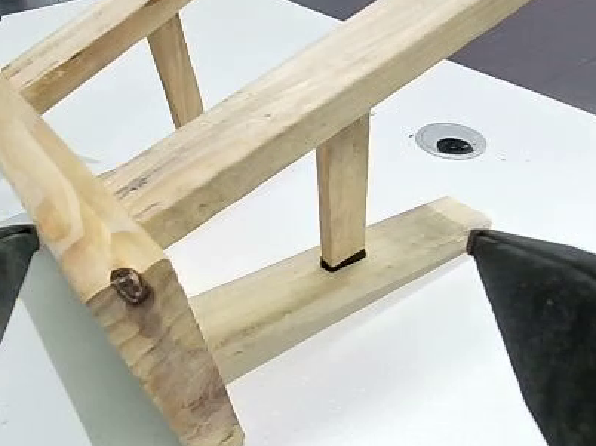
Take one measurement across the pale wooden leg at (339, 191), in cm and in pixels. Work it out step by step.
True size ~ 2.2 cm
Endpoints: (319, 191), (365, 191)
Size in the image = 365 - 319 = 46 px
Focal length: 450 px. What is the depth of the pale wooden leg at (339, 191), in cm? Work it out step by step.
Distance from the camera = focal length * true size / size in the image = 450 * 2.2 / 46 = 21.5 cm
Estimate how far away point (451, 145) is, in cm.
35.4
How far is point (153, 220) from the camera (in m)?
0.13
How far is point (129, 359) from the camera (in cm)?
12.7
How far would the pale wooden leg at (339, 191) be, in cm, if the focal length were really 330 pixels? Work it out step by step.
Distance from the camera = focal length * true size / size in the image = 330 * 2.2 / 46 = 15.8 cm
